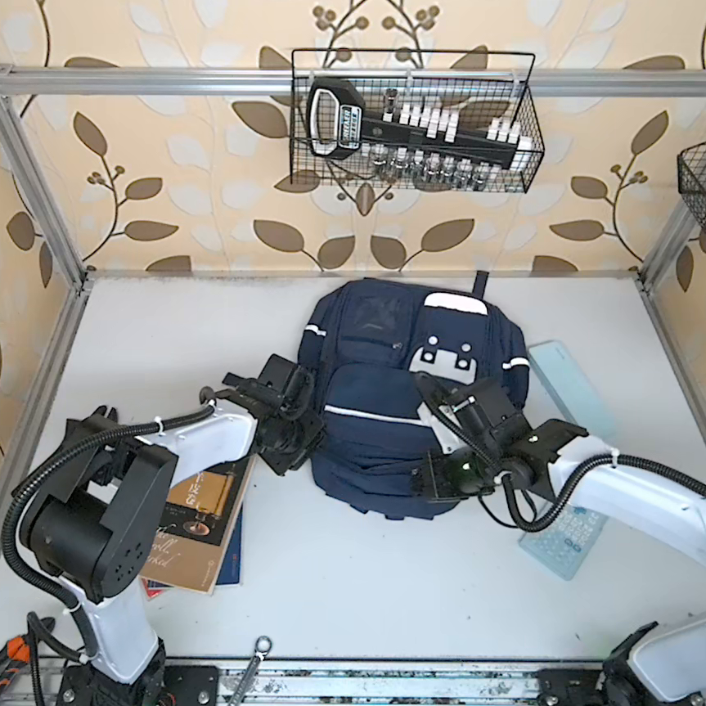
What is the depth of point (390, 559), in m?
0.882
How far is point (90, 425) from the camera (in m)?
0.523
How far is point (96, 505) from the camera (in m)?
0.515
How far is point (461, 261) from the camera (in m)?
1.234
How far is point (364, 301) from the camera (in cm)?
111.1
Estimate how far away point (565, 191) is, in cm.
110.8
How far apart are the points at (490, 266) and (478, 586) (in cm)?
65.9
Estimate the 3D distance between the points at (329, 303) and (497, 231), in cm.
36.5
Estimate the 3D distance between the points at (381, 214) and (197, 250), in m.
0.376
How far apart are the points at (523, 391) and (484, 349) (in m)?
0.098
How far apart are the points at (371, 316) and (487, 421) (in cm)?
44.4
